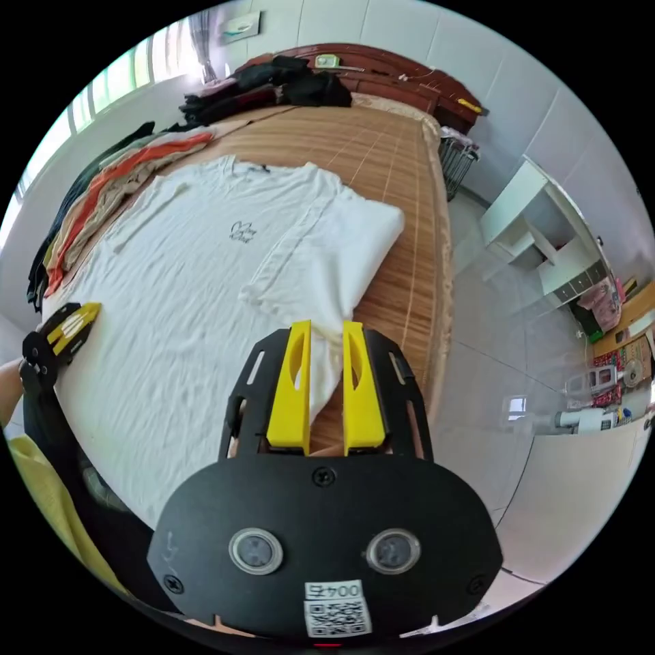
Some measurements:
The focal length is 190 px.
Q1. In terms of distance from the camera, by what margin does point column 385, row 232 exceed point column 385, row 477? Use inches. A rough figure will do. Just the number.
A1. 7

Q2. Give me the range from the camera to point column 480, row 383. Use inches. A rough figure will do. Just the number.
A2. 31

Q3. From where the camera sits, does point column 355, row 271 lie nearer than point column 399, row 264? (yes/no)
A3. yes

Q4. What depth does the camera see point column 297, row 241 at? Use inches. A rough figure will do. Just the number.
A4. 9

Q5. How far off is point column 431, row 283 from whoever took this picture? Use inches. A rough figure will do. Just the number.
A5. 9

